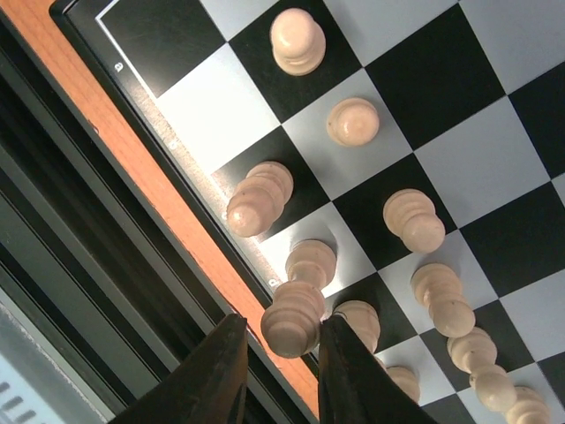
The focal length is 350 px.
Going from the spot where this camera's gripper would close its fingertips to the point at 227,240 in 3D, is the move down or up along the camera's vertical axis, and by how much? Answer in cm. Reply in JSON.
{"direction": "up", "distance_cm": 2.3}

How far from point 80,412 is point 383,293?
0.185 metres

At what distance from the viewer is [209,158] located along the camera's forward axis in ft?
0.405

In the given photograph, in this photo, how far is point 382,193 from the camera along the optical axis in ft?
0.390

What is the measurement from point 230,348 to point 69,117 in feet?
0.512

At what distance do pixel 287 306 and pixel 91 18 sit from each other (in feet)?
0.374

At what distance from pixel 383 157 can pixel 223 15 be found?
69 mm

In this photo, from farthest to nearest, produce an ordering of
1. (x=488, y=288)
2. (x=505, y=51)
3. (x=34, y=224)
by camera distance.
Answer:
(x=34, y=224) > (x=488, y=288) > (x=505, y=51)

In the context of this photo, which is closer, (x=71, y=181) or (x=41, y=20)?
(x=41, y=20)

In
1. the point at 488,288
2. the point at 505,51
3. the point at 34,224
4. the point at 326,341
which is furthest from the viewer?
the point at 34,224

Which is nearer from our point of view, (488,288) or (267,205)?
(267,205)

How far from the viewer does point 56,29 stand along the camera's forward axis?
134mm

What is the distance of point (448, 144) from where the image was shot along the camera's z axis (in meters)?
0.112

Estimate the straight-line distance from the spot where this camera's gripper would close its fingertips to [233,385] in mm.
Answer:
21

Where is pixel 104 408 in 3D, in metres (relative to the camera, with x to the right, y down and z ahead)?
(-0.099, 0.110, 0.191)

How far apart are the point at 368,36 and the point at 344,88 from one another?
17 millimetres

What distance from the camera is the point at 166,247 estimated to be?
0.184 meters

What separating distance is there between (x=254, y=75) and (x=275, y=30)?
29 millimetres

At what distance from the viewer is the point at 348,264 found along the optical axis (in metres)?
0.128

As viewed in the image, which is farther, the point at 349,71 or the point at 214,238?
the point at 214,238

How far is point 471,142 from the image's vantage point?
0.110 meters

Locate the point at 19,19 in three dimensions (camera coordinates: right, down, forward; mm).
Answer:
(-103, -75, 135)

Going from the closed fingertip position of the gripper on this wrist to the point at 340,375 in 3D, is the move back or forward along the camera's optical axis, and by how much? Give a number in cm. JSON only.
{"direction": "back", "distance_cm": 3.1}

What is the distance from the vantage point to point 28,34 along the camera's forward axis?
0.136 metres

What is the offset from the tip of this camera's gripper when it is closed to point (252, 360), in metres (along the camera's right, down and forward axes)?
(-0.018, 0.050, 0.097)

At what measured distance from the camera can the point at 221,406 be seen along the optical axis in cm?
6.9

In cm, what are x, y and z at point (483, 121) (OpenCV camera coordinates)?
(6.3, -2.8, 10.8)
